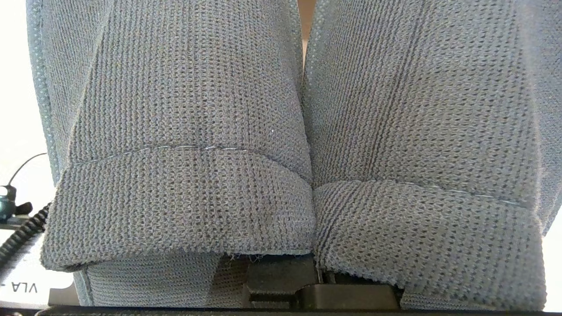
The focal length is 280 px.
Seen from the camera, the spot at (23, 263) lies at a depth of 349 millimeters.
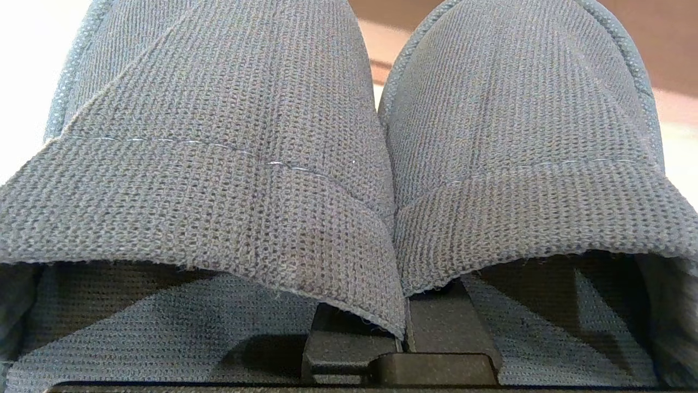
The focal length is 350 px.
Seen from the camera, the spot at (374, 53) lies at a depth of 601 millimeters.
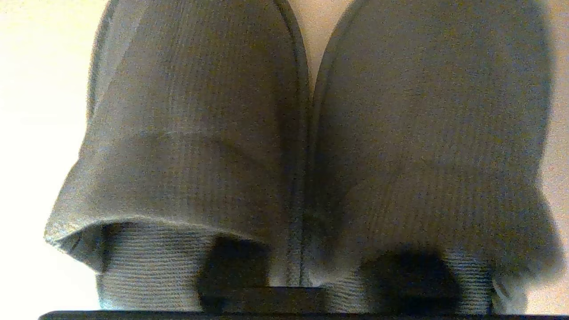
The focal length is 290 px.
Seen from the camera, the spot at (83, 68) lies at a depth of 157 millimeters.
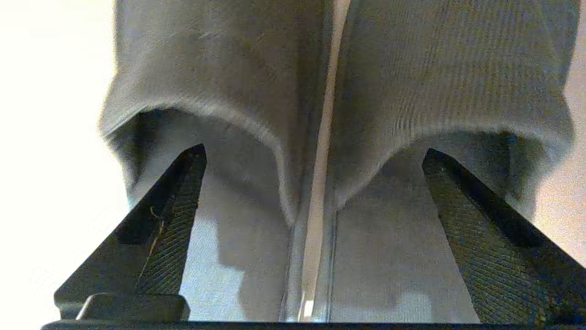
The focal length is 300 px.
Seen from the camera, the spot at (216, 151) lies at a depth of 147 millimeters.
